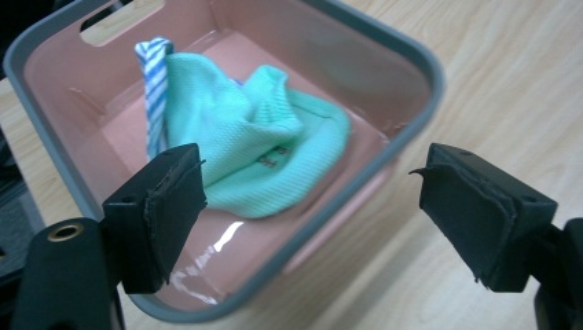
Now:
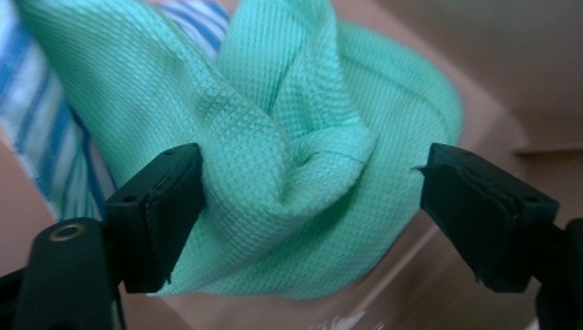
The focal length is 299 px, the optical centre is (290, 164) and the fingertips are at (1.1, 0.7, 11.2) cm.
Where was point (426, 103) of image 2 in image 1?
[332, 119]
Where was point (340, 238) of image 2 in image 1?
[283, 174]
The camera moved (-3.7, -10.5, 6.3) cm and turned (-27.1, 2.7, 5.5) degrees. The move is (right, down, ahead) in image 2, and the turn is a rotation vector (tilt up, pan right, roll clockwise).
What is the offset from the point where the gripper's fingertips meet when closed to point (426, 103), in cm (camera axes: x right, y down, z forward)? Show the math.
In image 1: (332, 119)
Lens distortion: small
With the camera's turn undone = (332, 119) rotated by (27.1, -2.7, -5.5) degrees = (312, -54)
Disparity in y = -54 − 103 = -157 px
Pixels from centre = -54 − 164 = -218 px
Depth = (focal length × move down − pixels from centre × move ahead) ÷ disparity = (299 × (-10.5) − (-218) × 6.3) ÷ (-157) = (-3139.5 − (-1373.4)) ÷ (-157) = -1766.1 ÷ (-157) = 11.2 cm
Right of the camera = (x − centre x) × depth ÷ focal length = (426 − 290) × 11.2 ÷ 299 = 5.1 cm
Down from the camera = (y − centre y) × depth ÷ focal length = (103 − 164) × 11.2 ÷ 299 = -2.3 cm
Offset = (right, down, depth) − fingertips = (5.1, -2.3, 11.2) − (1.1, 0.7, 11.2) = (4.0, -3.0, 0.0) cm
Between the fingers? no
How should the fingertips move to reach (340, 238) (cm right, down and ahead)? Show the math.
In image 1: (283, 174)
Lens distortion: small
With the camera's turn undone = (283, 174) rotated by (27.1, -2.7, -5.5) degrees = (261, 25)
Disparity in y = 25 − 238 = -213 px
Pixels from centre = 25 − 164 = -139 px
Depth = (focal length × move down − pixels from centre × move ahead) ÷ disparity = (299 × (-10.5) − (-139) × 6.3) ÷ (-213) = (-3139.5 − (-875.7)) ÷ (-213) = -2263.8 ÷ (-213) = 10.6 cm
Right of the camera = (x − centre x) × depth ÷ focal length = (340 − 290) × 10.6 ÷ 299 = 1.8 cm
Down from the camera = (y − centre y) × depth ÷ focal length = (238 − 164) × 10.6 ÷ 299 = 2.6 cm
Offset = (right, down, depth) − fingertips = (1.8, 2.6, 10.6) − (1.1, 0.7, 11.2) = (0.7, 1.9, -0.6) cm
Between the fingers? maybe
